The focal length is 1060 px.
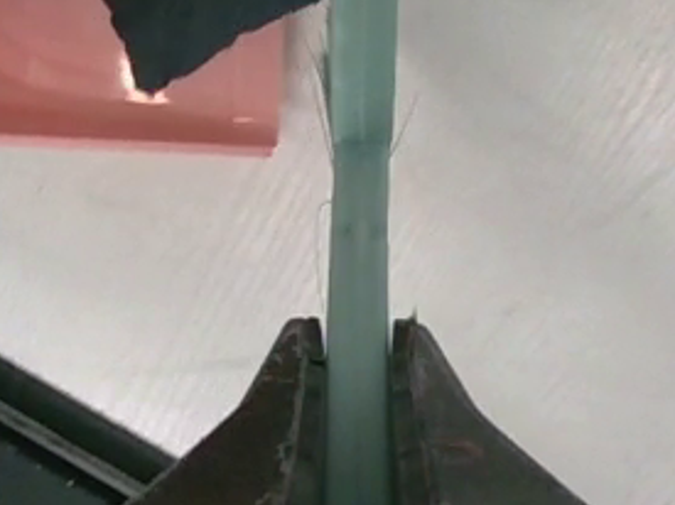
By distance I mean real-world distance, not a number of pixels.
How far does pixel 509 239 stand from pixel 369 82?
255 millimetres

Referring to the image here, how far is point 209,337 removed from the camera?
40.5 centimetres

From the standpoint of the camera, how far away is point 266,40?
1.191 ft

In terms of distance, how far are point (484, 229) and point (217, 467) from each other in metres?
0.288

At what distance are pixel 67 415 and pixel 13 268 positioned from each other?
0.220 ft

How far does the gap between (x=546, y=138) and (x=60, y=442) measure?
23.5cm

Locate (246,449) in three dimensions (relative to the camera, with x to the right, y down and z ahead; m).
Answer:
(-0.008, 0.018, 0.096)

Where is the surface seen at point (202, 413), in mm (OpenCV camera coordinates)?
(-52, 62, 417)

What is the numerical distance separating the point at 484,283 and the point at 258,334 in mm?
87

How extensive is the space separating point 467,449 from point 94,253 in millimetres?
325

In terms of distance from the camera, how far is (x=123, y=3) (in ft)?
1.128

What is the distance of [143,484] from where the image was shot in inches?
17.37

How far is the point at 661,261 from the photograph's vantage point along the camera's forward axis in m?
0.364

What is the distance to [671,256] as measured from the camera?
0.363 m

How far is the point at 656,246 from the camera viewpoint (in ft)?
1.191

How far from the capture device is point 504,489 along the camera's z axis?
0.086 m

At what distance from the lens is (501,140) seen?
0.360 meters

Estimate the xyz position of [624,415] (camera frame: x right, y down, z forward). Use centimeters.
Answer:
(10.5, 5.9, 38.5)
